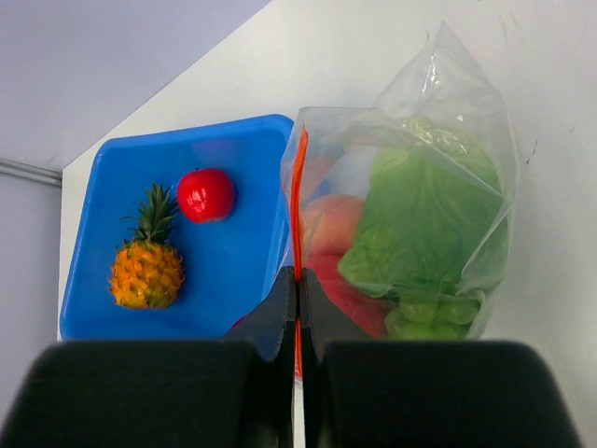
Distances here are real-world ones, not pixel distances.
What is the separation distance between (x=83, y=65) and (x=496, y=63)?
0.649 meters

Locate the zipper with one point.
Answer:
[296,200]

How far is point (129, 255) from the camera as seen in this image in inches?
20.12

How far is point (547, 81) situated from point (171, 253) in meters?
0.506

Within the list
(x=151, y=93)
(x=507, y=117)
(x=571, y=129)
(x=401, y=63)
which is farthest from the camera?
(x=151, y=93)

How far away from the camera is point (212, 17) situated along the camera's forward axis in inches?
23.23

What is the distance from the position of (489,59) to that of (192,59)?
19.85 inches

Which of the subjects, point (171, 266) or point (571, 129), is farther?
point (171, 266)

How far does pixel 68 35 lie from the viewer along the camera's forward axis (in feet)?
1.884

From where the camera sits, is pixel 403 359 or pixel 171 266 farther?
pixel 171 266

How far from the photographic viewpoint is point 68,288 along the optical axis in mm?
538

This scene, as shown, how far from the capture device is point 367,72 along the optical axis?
0.462 meters

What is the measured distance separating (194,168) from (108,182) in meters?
0.146

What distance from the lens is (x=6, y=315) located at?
763 millimetres

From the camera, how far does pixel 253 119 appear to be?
380 mm

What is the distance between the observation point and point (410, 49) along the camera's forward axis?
0.434 meters

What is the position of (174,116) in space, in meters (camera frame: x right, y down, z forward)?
(-0.238, -0.209, 0.680)

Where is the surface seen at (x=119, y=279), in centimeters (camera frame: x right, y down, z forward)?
(-25.5, 7.2, 50.7)
